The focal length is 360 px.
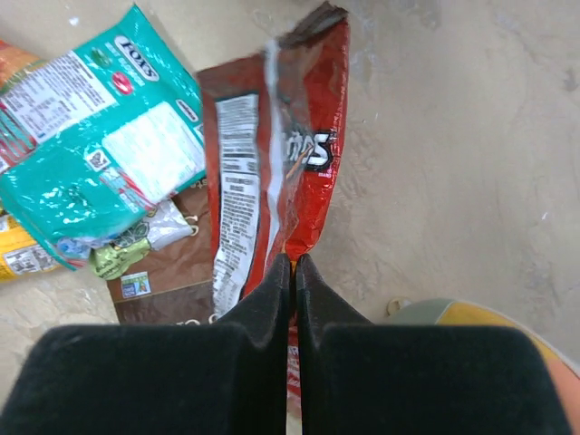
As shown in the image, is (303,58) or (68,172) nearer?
(303,58)

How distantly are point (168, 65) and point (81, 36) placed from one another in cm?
7.5

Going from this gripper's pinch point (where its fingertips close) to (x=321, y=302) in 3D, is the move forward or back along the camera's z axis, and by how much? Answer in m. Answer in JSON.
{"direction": "back", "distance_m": 0.057}

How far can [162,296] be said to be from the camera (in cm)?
28.9

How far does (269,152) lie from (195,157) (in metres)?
0.12

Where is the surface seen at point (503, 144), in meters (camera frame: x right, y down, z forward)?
(0.205, -0.077, 0.349)

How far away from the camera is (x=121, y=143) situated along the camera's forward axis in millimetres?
261

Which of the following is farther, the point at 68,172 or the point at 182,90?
the point at 182,90

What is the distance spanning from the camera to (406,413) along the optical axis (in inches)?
1.18

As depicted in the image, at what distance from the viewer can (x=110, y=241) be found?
269mm

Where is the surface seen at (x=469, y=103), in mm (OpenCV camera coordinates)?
(167, -114, 338)

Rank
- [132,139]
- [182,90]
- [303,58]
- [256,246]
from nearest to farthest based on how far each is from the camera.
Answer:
[303,58]
[256,246]
[132,139]
[182,90]

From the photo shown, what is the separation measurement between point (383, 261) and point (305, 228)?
231 mm

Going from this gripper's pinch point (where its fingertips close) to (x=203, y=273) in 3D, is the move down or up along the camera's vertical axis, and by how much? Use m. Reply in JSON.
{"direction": "down", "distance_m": 0.027}

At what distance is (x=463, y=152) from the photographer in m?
0.34

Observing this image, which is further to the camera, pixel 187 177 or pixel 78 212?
pixel 187 177

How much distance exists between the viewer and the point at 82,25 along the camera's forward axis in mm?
282

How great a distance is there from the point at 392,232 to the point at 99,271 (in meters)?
0.26

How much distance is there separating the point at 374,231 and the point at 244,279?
0.16 meters

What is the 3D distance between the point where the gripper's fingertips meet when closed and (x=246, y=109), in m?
0.11

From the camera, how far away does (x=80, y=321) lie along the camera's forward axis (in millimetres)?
309

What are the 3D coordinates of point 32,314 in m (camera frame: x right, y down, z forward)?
(-0.228, 0.080, 0.303)

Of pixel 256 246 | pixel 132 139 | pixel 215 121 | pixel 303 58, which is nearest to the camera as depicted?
pixel 303 58

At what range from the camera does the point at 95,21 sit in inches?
11.15

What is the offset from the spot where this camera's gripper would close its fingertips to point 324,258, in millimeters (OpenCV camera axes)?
(28, 18, 186)

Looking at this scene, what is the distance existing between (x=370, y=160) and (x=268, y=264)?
0.18 metres

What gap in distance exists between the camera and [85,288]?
307 mm
